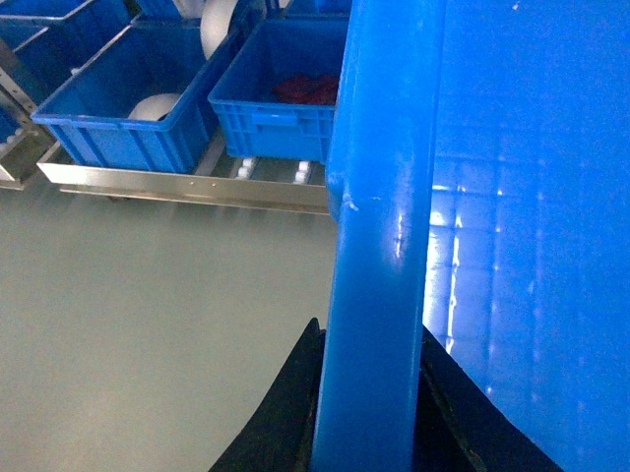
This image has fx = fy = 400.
How much extra distance from the camera does pixel (293, 135) have compared with pixel (346, 155)? -> Roughly 820mm
From where the camera stands, is pixel (462, 420) or pixel (159, 16) closer? -> Pixel (462, 420)
Between pixel (293, 135) and pixel (159, 16), how far is it? -> Roughly 639mm
What's the distance from my viewpoint to pixel (387, 265)? -> Roughly 71mm
Distance, pixel (260, 436) to pixel (402, 139)? -> Roughly 58mm
Distance of pixel (402, 139) from the lens? -> Roughly 76mm
